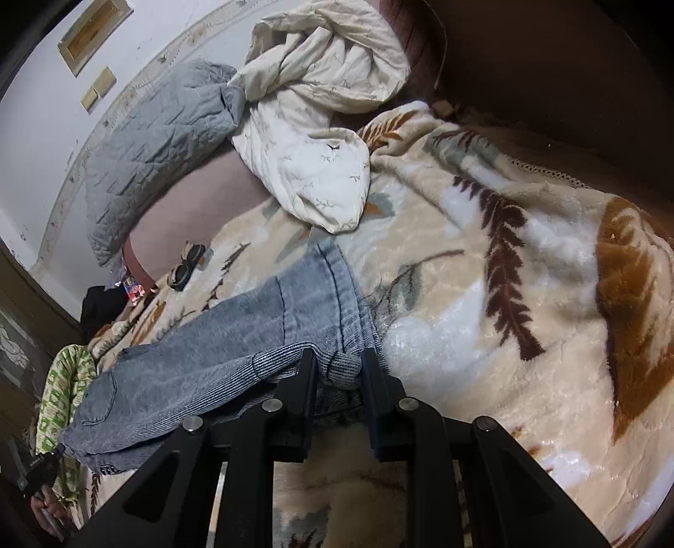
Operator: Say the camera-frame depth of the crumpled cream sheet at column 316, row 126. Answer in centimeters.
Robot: 42.2 centimeters
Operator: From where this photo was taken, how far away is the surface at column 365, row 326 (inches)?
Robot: 7.1 inches
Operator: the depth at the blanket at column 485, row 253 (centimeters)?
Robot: 17.7 centimeters
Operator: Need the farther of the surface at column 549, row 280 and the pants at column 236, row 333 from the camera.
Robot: the pants at column 236, row 333
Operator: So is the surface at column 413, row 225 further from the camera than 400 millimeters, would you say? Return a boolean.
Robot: false
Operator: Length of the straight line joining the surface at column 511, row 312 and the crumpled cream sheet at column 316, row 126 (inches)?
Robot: 18.0 inches
